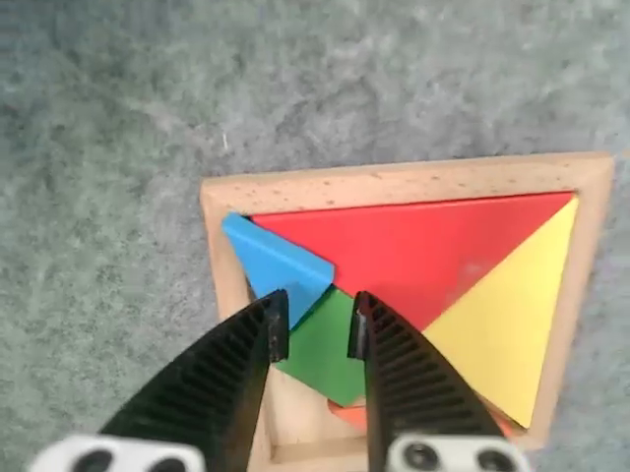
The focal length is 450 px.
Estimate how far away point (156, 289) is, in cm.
14.9
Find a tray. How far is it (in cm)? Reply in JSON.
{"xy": [394, 181], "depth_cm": 13.5}
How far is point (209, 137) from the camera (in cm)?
13.4
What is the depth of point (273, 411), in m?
0.173
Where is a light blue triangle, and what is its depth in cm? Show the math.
Pixel: (277, 260)
Opposite edges: (227, 214), (315, 302)
Size in pixels = sqrt((315 - 227)**2 + (302 - 214)**2) = 124 px
Actual size ~ 3.9 cm
Depth = focal length * actual size / size in pixels = 450 * 3.9 / 124 = 14.2 cm
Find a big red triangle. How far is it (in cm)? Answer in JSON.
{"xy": [413, 256], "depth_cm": 14.5}
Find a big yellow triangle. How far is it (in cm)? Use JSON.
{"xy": [502, 335], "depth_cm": 16.1}
